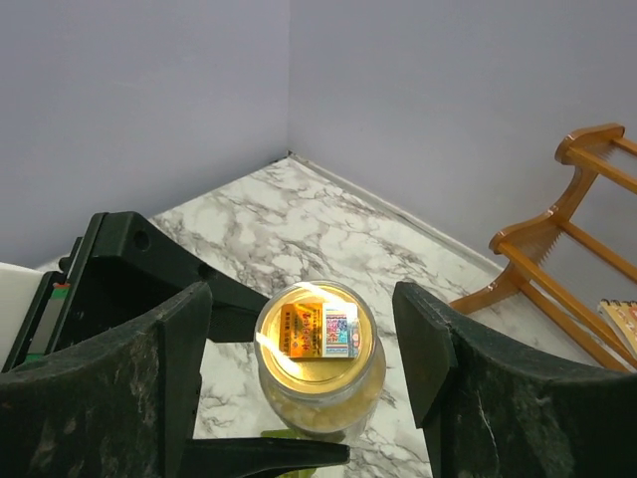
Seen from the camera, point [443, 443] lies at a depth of 9.3cm.
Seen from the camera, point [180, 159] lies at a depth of 77.7cm.
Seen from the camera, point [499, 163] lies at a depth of 64.4cm.
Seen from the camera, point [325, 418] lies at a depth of 14.0cm.
